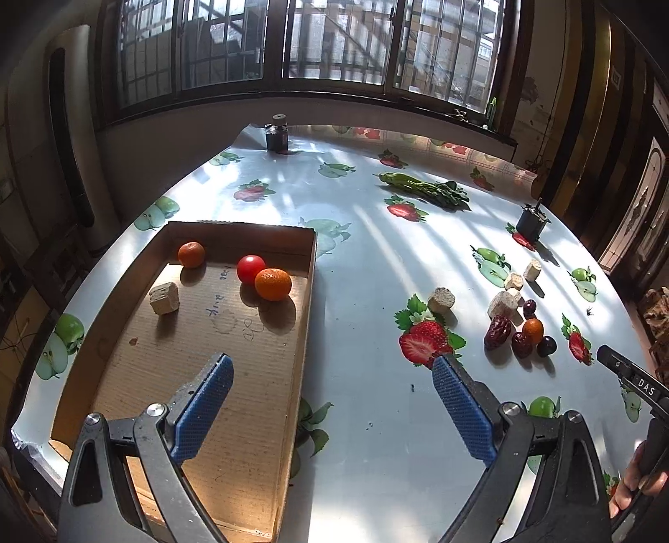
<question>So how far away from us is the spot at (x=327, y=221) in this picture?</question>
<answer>Depth: 36.3 cm.</answer>
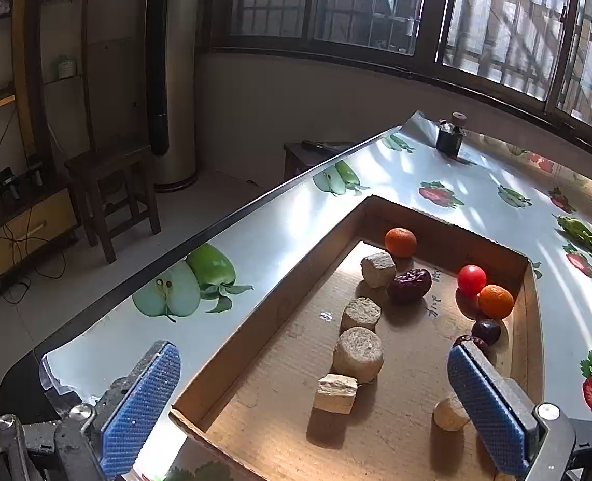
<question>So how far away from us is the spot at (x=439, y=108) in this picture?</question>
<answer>Depth: 115.8 cm.</answer>
